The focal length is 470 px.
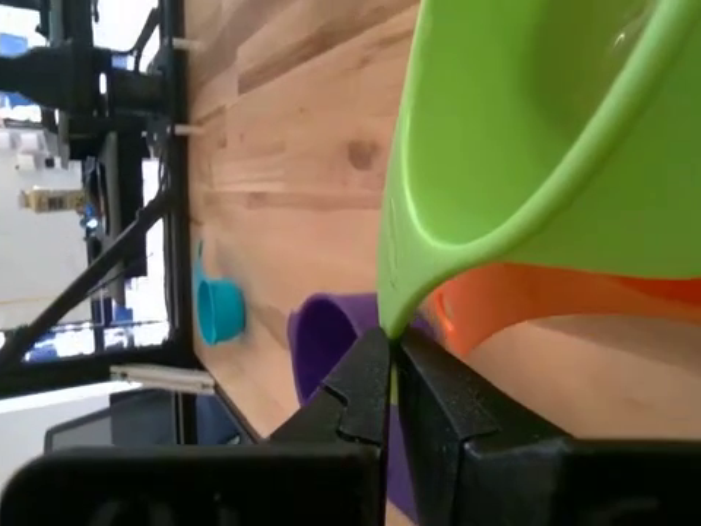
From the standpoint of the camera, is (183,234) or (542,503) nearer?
(542,503)

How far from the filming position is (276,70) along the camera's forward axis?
362 mm

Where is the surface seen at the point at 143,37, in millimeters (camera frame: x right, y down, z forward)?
(-279, -305, 633)

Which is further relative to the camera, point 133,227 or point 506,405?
point 133,227

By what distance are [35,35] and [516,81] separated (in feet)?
4.770

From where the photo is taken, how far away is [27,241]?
8.986 feet

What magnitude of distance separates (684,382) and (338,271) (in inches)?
7.77

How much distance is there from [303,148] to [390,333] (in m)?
0.256

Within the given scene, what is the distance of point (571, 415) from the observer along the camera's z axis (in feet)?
0.531

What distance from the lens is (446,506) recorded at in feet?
0.220

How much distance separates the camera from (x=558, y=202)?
0.062 meters

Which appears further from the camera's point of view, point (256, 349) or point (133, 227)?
point (133, 227)

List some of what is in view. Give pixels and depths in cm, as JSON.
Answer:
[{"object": "orange cup", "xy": [560, 298], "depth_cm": 15.2}]

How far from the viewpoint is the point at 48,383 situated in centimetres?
59.3

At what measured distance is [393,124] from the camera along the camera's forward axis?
0.240 metres

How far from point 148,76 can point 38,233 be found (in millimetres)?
2675

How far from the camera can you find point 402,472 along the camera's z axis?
178 millimetres

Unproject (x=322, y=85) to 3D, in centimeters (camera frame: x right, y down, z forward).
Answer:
(-1.8, -11.3, 30.1)
